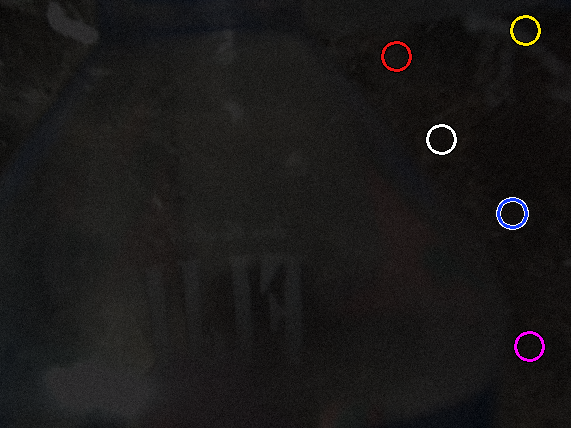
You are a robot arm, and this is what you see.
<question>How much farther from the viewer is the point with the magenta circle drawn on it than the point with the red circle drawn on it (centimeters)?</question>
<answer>About 2.3 cm.</answer>
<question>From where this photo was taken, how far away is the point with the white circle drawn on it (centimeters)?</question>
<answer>About 14.9 cm.</answer>
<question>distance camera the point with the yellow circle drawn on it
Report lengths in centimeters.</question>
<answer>About 15.0 cm.</answer>
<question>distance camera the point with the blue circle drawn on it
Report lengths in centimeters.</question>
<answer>About 15.8 cm.</answer>
